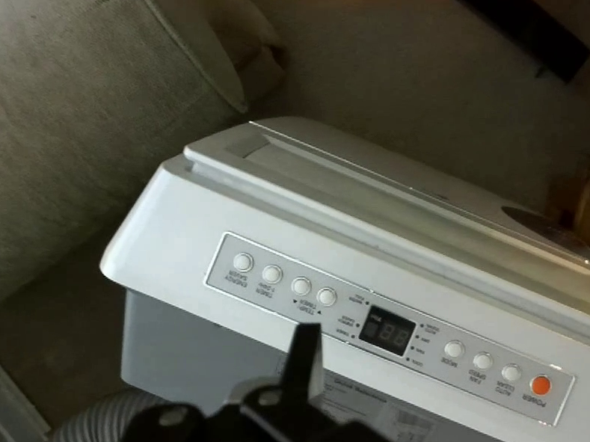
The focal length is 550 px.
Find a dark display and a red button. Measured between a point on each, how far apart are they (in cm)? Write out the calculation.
Dark display: at (386, 328), depth ≈ 45.5 cm
Red button: at (540, 384), depth ≈ 45.8 cm
Gap across the image ≈ 13.6 cm
Depth gap = 45.8 - 45.5 = 0.3 cm
Distance = √(gap across the image² + depth gap²) = √(13.6² + 0.3²) = 13.6 cm
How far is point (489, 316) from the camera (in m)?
0.453
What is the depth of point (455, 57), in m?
1.185
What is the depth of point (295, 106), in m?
1.231
